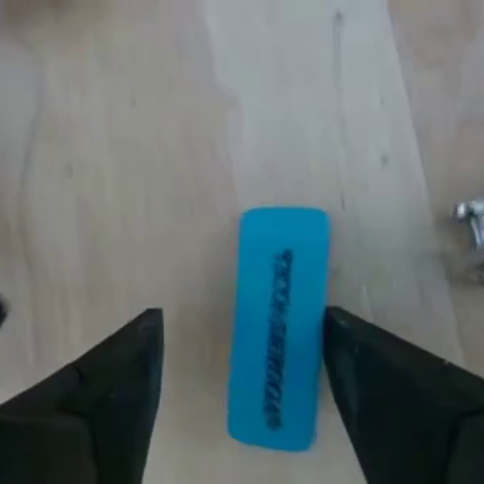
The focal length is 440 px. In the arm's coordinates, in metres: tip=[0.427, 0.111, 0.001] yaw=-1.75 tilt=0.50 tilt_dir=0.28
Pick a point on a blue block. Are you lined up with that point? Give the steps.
Blue block: pixel (278, 323)
Spot straight below the gripper: (240, 323)
Gap right in the picture ≈ 0.010 m
Gap up in the picture ≈ 0.001 m
Picture right, in the arm's axes = (cos(yaw), sin(yaw)) = (cos(-1.75), sin(-1.75)) = (-0.178, -0.984)
Picture up, in the arm's axes = (-sin(yaw), cos(yaw)) = (0.984, -0.178)
Move = gap right × picture right + gap up × picture up = 0.010 × (-0.178, -0.984) + 0.001 × (0.984, -0.178) = (-0.001, -0.010) m
Goal = tip + move = (0.427, 0.111) + (-0.001, -0.010) = (0.426, 0.101) m
Length of the move = √((-0.001)² + (-0.010)²) = 0.010 m
Lined up (within 0.02 m)? 0.010 < 0.02, so yes
